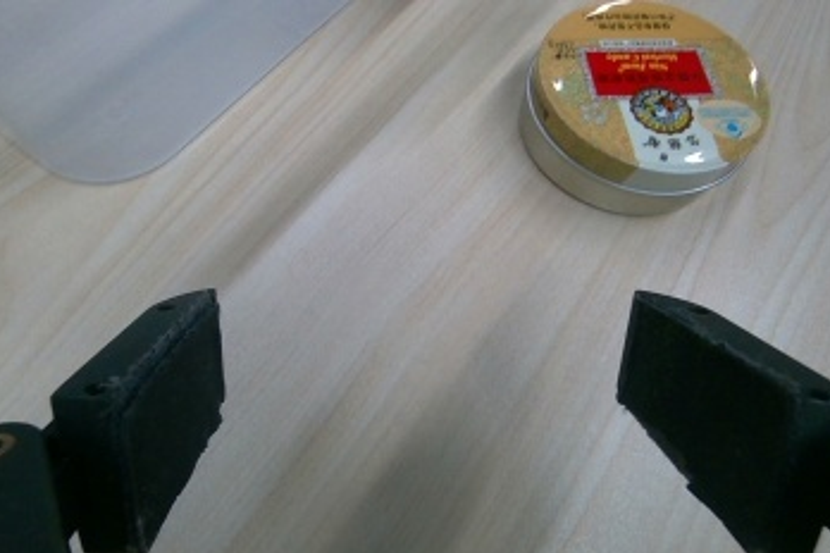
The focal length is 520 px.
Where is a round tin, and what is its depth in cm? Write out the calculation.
Position in the image: (645, 110)
Edge pixels: (538, 58), (743, 160)
Span in the image = sqrt((743 - 538)^2 + (160 - 58)^2) = 229 px
True span ≈ 6.5 cm
Distance from the camera = focal length * true span / span in the image = 520 * 6.5 / 229 = 14.8 cm
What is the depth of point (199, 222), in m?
0.158
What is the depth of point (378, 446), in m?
0.134
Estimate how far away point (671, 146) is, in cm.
14.4
